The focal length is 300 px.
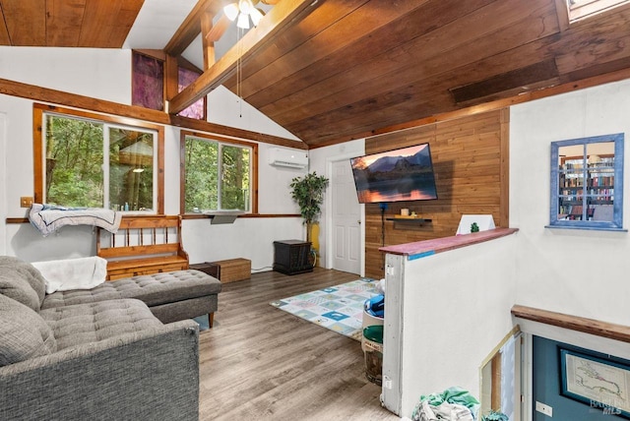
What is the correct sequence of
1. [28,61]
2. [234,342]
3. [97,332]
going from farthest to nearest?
[28,61]
[234,342]
[97,332]

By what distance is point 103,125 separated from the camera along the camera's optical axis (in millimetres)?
3877

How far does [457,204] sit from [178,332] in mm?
3692

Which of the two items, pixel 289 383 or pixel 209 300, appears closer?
pixel 289 383

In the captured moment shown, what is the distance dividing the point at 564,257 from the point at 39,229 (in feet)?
18.6

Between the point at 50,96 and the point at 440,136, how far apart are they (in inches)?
191

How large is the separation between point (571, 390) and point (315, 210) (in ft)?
14.4

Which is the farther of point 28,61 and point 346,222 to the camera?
point 346,222

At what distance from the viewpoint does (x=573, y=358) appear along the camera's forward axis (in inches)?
135

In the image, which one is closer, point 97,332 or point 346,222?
point 97,332

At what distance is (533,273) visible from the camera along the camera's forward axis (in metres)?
3.36

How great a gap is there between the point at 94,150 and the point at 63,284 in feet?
6.62

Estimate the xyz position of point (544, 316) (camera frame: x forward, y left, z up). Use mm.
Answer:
(3207, -2489, -1146)

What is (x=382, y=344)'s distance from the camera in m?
1.99

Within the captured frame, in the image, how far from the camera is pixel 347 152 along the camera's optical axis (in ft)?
17.4

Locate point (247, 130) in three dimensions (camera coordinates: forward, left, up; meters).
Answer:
(5.21, 1.19, 1.41)

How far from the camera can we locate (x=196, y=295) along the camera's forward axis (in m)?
2.71

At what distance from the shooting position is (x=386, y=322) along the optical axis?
177 cm

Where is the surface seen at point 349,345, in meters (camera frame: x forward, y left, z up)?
(2.57, -0.30, -1.17)

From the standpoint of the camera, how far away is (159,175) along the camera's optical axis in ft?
14.1

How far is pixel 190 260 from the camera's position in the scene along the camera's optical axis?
455 cm

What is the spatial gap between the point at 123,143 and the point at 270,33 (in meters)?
2.80

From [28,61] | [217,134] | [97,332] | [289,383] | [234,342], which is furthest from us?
[217,134]
